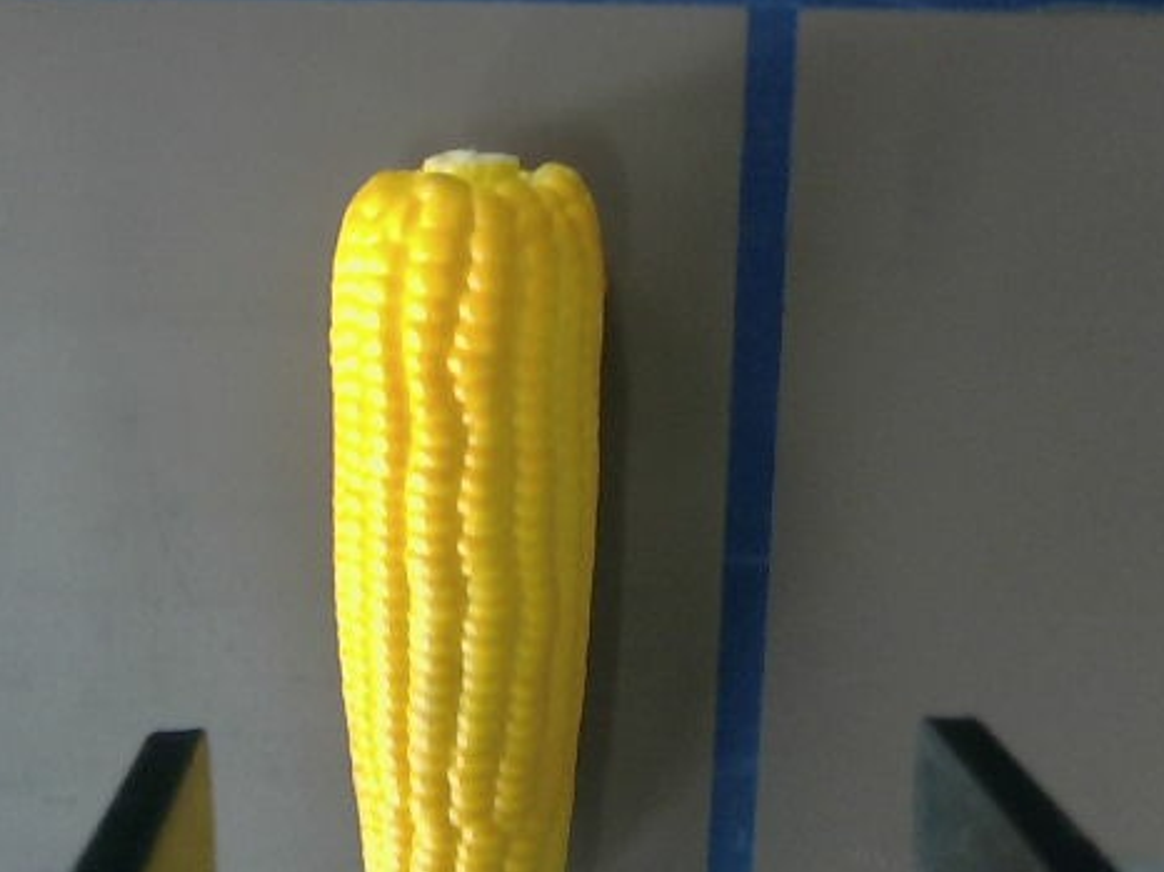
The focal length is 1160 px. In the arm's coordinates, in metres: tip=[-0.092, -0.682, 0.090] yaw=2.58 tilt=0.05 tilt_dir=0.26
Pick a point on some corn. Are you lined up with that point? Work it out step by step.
Corn: pixel (465, 326)
Spot straight below the gripper: (543, 638)
Error right in the picture ≈ -0.013 m
Error up in the picture ≈ 0.056 m
Picture right, in the arm's axes = (cos(yaw), sin(yaw)) = (cos(2.58), sin(2.58)) = (-0.846, 0.533)
Picture up, in the arm's axes = (-sin(yaw), cos(yaw)) = (-0.533, -0.846)
Move = error right × picture right + error up × picture up = -0.013 × (-0.846, 0.533) + 0.056 × (-0.533, -0.846) = (-0.019, -0.054) m
Target = tip + move = (-0.092, -0.682) + (-0.019, -0.054) = (-0.111, -0.736) m
Length of the move = √((-0.019)² + (-0.054)²) = 0.057 m
Lined up (within 0.02 m)? 0.057 ≥ 0.02, so no
